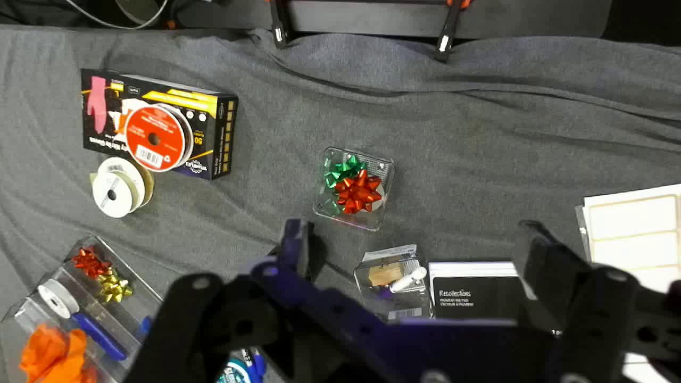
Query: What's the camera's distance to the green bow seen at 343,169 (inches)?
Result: 23.5
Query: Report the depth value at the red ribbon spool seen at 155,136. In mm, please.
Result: 585
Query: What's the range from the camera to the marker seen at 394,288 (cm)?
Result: 59.8
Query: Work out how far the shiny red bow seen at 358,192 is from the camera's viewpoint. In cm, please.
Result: 56.3
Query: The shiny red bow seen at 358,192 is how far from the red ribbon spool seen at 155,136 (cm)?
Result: 31.5
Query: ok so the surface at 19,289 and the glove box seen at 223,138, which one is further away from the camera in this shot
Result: surface at 19,289
